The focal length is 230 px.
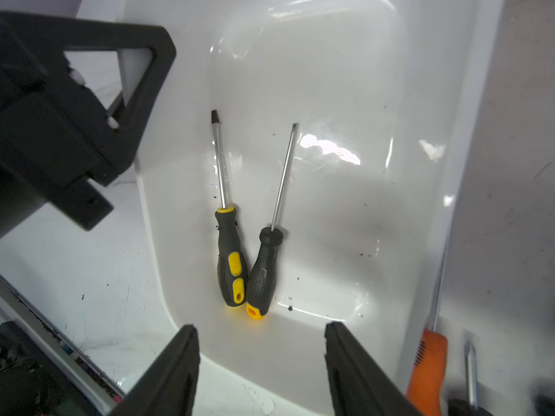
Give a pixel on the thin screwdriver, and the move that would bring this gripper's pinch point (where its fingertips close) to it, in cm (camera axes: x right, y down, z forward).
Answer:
(264,266), offset (-0.4, -0.6, 9.1)

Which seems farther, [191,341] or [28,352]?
[28,352]

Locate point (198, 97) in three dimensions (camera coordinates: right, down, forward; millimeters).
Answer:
(-58, -75, 164)

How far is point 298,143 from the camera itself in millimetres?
166

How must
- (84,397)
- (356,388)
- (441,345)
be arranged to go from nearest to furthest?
(356,388)
(441,345)
(84,397)

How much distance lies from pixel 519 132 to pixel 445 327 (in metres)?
0.146

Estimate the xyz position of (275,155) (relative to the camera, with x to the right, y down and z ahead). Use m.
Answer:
(-0.002, -0.036, 0.173)

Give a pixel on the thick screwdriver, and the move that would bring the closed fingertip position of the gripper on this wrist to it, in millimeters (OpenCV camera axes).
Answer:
(230, 252), offset (-33, -15, 95)

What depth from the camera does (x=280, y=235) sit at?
183 mm

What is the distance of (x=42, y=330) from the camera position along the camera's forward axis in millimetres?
289

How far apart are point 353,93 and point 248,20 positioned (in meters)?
0.082

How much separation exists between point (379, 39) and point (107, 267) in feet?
1.110

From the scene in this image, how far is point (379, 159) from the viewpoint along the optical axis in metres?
0.153

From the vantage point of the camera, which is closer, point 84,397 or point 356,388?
point 356,388

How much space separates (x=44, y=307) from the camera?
29.2 cm

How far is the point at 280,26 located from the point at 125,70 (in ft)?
0.319

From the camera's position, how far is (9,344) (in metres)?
0.283

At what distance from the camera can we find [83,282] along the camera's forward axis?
11.00 inches

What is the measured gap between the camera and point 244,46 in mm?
157
